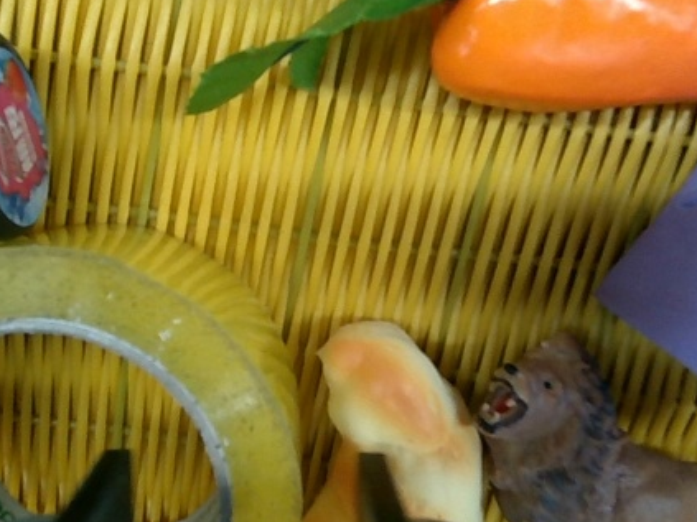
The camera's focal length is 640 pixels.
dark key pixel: no dark key visible
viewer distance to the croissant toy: 164 mm
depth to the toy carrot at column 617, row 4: 134 mm
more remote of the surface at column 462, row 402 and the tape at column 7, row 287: the surface at column 462, row 402
